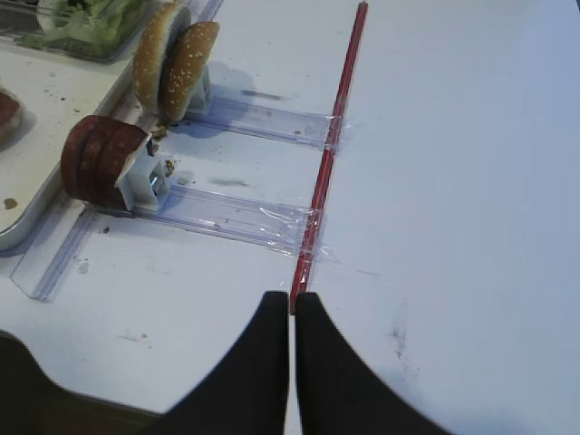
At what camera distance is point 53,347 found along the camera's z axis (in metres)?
0.276

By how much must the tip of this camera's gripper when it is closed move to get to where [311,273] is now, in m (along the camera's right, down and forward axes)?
(0.014, 0.017, 0.196)

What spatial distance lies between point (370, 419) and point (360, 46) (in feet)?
1.516

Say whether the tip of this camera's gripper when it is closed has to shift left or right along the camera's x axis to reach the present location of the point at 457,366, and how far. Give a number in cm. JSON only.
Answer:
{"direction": "right", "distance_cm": 10.5}

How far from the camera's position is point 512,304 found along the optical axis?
0.309 metres

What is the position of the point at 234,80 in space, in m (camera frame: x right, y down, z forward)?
(-0.057, -0.121, 0.434)

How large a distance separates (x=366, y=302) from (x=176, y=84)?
21.2cm

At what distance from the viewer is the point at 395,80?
1.466 ft

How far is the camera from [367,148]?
0.390 meters

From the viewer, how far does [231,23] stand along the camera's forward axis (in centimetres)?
48.9

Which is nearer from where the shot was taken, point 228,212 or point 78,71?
point 228,212

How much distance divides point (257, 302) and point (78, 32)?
30.9 cm

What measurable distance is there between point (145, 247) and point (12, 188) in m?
0.118

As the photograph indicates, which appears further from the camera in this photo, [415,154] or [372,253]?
[415,154]

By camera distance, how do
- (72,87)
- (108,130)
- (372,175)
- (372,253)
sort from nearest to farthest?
(108,130)
(372,253)
(372,175)
(72,87)

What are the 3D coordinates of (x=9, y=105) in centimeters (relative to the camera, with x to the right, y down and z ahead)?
(-23.5, -8.2, 37.0)

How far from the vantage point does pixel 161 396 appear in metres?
0.263

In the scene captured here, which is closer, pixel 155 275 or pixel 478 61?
pixel 155 275

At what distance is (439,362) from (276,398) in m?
0.240

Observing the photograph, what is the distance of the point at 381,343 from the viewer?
28.9 centimetres

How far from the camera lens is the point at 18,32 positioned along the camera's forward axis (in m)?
0.446

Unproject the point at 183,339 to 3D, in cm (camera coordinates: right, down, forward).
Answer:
(-7.0, 8.6, 28.4)

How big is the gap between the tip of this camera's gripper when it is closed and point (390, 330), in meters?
0.194

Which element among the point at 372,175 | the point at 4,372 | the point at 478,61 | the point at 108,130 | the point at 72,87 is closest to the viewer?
the point at 4,372

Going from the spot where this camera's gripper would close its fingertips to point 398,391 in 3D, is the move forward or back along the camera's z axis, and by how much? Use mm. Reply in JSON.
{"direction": "forward", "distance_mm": 153}

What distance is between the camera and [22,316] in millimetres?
286

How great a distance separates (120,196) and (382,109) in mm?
249
